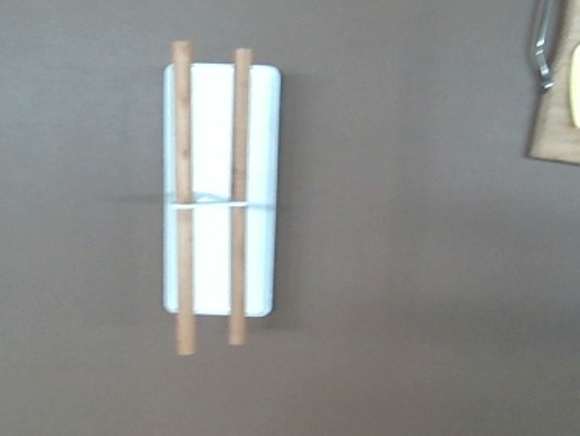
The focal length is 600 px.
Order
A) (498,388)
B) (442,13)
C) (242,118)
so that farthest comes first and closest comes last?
1. (498,388)
2. (442,13)
3. (242,118)

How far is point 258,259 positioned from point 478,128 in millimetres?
248

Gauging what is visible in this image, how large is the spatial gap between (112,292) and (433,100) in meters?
0.37

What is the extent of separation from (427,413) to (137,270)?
338 millimetres

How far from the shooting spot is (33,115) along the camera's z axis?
0.59 m

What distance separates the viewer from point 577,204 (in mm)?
598

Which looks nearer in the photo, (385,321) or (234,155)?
(234,155)

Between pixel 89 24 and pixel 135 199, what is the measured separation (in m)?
0.17

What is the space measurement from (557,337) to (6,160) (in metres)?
0.58

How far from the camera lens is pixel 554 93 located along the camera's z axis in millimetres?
576

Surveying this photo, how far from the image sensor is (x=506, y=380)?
2.026 feet

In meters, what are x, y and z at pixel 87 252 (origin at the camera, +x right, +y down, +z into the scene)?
(-0.203, 0.035, 0.602)

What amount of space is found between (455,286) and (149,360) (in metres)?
0.32

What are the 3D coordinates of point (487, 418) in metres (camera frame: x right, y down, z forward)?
(0.211, 0.214, 0.622)

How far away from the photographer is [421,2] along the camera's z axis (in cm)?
57.9

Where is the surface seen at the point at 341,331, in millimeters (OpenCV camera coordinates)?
(53, 117, 611)

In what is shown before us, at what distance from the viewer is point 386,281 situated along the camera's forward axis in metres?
0.61

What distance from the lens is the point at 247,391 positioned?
618mm

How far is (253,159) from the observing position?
1.902 ft

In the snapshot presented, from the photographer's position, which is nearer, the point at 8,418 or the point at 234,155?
the point at 234,155

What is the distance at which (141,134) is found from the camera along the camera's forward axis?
0.59 m

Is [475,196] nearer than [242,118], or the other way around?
[242,118]

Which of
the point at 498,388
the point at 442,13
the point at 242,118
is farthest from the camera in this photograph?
the point at 498,388
